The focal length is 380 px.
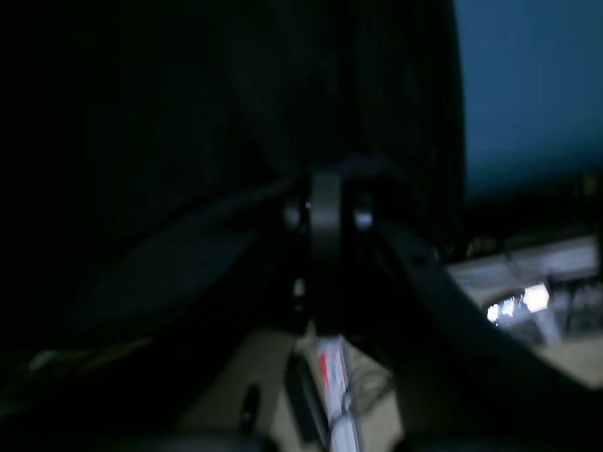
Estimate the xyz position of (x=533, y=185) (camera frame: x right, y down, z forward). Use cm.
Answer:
(11.2, -2.0, 17.2)

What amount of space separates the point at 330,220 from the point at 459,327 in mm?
43

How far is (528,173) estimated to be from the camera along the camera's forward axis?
0.172 metres

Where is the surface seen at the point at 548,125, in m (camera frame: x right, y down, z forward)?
(0.120, -0.049, 0.171)

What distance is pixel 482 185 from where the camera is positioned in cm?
18.0

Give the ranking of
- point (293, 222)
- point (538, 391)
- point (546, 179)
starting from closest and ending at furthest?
point (538, 391) → point (293, 222) → point (546, 179)

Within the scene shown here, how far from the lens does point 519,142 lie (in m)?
0.175

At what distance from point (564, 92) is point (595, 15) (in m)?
0.039

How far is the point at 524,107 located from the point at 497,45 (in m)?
0.036

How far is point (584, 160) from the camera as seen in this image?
0.164 meters

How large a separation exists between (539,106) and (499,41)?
3.9 cm

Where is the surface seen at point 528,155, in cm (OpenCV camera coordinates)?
(11.0, -3.4, 17.3)

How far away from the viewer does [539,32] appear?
0.174 meters

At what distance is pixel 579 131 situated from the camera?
0.542ft

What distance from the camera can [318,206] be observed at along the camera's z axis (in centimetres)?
9.6

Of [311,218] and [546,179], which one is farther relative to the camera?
[546,179]

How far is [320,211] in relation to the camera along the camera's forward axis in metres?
0.095

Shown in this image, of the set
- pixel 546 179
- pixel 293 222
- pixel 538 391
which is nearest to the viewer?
pixel 538 391

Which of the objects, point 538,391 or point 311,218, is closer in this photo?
point 538,391

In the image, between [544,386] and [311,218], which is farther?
[311,218]

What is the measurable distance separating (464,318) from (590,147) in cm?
15.6

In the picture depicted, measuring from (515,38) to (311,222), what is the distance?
0.163 meters

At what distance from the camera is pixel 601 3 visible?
6.44 inches
